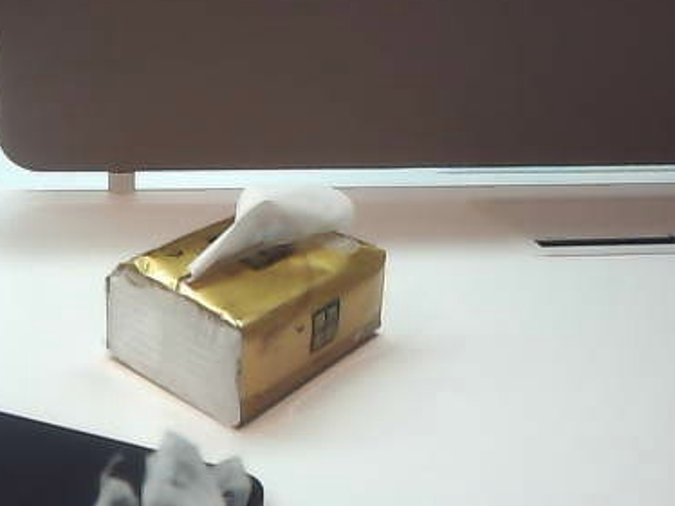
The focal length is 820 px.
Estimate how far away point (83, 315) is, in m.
0.510
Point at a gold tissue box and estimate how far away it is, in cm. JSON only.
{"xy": [235, 338], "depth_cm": 39.4}
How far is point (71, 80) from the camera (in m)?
0.655
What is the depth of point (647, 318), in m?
0.533
